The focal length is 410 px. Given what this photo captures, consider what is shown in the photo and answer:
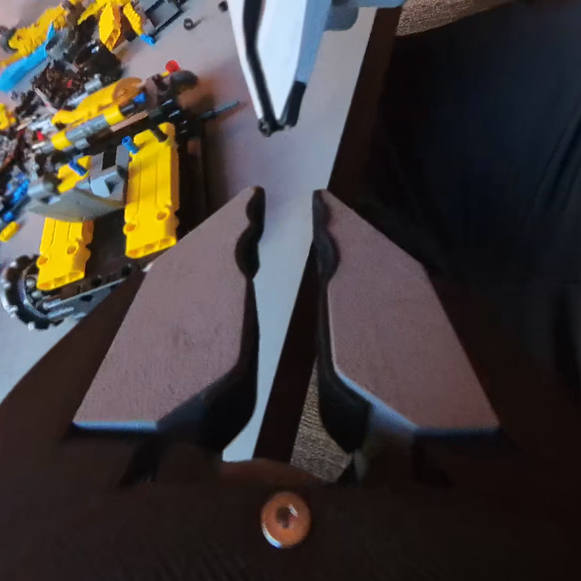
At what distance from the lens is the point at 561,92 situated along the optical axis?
0.24 m

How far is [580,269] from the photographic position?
208 mm

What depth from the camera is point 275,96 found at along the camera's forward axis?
133 millimetres

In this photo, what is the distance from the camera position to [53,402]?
7.1cm

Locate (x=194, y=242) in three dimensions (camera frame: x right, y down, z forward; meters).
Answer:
(-0.024, -0.013, 0.103)

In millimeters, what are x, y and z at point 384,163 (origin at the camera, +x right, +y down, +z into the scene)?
(77, -107, 323)

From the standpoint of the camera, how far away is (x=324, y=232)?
108 millimetres

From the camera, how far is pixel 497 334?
0.08 meters

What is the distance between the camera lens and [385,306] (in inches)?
3.40

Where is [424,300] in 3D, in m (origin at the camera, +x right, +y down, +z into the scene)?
(0.028, 0.001, 0.088)

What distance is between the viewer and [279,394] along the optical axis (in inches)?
6.57

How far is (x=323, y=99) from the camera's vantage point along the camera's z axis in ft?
0.67
